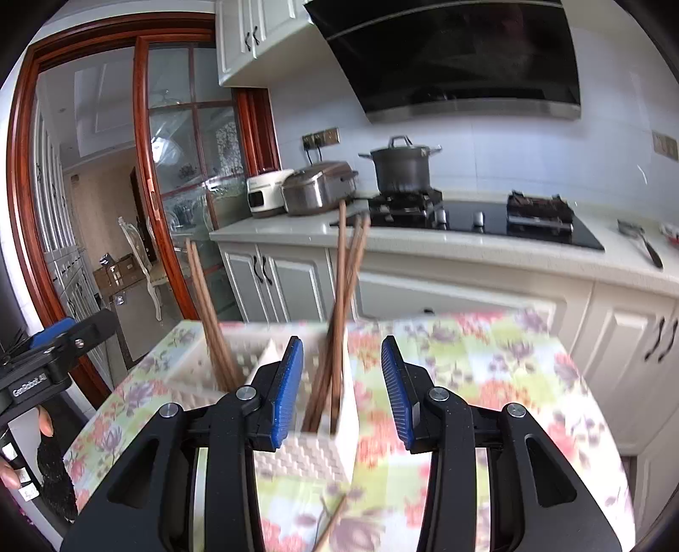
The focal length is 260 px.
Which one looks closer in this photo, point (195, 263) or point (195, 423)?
point (195, 423)

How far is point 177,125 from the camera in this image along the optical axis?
1061 mm

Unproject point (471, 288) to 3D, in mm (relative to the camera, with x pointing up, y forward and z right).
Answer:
(-20, 580, 316)

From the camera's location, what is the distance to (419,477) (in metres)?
0.20

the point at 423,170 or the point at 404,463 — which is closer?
the point at 404,463

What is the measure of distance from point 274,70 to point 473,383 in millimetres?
1588

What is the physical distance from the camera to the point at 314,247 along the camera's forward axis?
838mm

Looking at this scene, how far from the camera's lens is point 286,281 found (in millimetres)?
1013

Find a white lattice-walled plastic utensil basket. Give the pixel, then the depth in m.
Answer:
[314,454], 0.179 m

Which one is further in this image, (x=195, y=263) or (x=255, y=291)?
(x=255, y=291)

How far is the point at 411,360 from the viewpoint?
0.37 metres

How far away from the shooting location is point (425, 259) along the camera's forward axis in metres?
0.61

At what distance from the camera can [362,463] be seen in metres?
0.23

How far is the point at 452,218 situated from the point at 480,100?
0.52 m

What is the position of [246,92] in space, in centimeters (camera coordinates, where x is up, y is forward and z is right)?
(121.9, 129.4, -61.2)

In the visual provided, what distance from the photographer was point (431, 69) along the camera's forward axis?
0.67 meters

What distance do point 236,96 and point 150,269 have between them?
189.6 cm

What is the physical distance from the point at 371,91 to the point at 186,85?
1.10m
